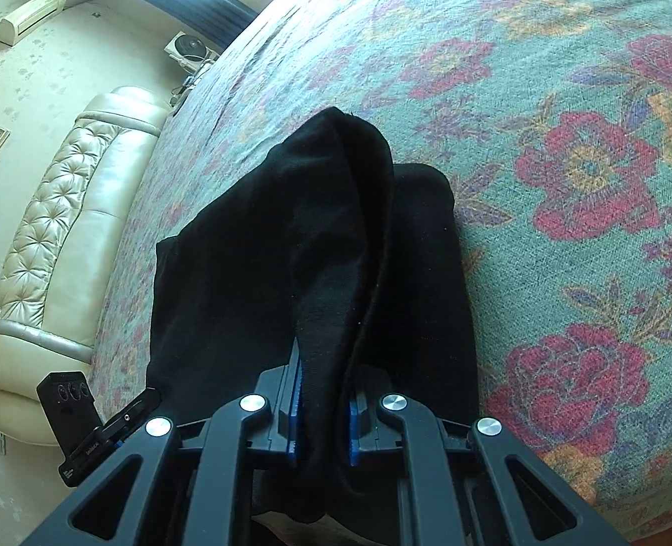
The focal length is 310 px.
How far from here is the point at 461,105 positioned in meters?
0.163

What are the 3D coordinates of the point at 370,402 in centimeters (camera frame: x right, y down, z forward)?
(1.0, 3.7, 8.1)

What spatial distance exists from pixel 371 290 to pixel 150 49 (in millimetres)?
3324

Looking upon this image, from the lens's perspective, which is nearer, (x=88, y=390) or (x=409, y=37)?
(x=409, y=37)

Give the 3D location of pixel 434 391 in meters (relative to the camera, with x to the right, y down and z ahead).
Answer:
(0.038, 0.045, 0.108)

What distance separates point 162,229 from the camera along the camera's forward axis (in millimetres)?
602

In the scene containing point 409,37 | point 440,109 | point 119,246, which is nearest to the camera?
point 440,109

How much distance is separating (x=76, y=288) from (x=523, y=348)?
1.468m

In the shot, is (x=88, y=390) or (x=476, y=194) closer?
(x=476, y=194)

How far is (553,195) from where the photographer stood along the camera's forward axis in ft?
0.373

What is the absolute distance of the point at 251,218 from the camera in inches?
5.68

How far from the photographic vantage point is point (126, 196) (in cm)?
123.7

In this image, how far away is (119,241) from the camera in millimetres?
1143

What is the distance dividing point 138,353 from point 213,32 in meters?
3.149

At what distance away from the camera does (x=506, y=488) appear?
45 mm

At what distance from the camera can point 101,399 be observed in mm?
685

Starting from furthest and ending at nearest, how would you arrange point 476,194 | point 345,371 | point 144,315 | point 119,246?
point 119,246, point 144,315, point 476,194, point 345,371

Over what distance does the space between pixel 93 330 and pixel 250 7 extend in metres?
3.106

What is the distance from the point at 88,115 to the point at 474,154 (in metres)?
2.117

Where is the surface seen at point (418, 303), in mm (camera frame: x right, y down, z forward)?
(32, 12, 114)

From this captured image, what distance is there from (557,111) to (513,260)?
90mm

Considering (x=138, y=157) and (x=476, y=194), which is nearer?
(x=476, y=194)

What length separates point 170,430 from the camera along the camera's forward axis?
61 mm
